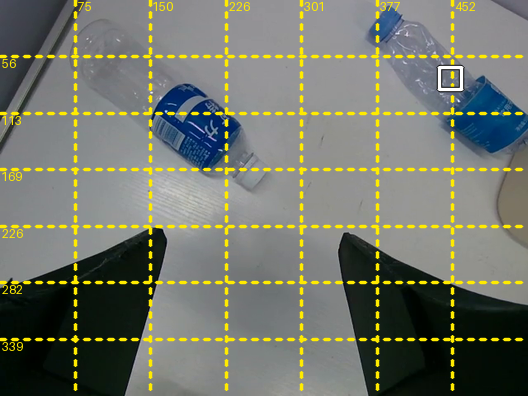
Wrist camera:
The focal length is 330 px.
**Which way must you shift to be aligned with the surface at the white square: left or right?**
Right.

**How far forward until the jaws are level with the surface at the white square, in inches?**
10.1 in.

